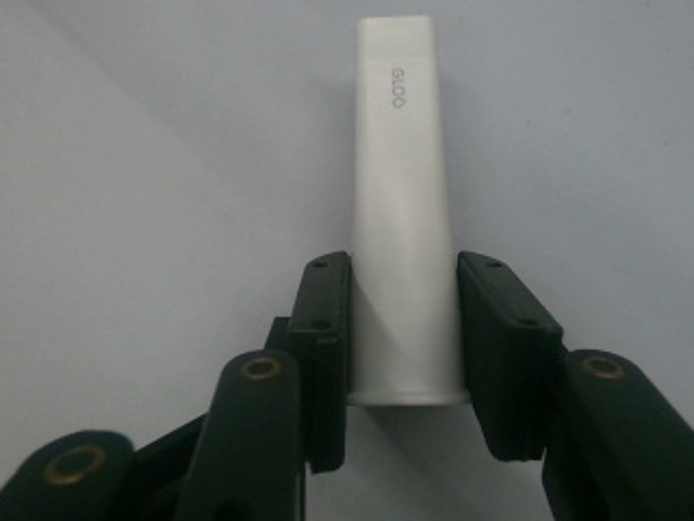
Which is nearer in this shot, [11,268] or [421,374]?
[421,374]

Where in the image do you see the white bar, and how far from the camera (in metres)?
(402, 229), 0.080 metres

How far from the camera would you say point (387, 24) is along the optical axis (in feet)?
0.31

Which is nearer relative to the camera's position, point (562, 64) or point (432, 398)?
point (432, 398)

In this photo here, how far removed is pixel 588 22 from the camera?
13.8 centimetres

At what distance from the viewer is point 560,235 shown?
0.12 meters

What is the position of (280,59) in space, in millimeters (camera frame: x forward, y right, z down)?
(133, -19, -57)

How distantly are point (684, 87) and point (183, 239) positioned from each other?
144 mm

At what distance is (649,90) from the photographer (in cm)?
13.1

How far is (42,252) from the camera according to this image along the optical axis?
117 mm

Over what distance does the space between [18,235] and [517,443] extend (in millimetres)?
123

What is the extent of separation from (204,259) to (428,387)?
0.07m

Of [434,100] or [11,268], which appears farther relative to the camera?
[11,268]

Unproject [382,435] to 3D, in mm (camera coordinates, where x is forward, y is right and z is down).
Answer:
(105, 8, 39)

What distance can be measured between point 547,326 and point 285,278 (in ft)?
0.22

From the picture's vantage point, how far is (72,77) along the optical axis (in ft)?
0.43

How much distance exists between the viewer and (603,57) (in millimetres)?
134

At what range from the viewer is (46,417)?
0.347 feet
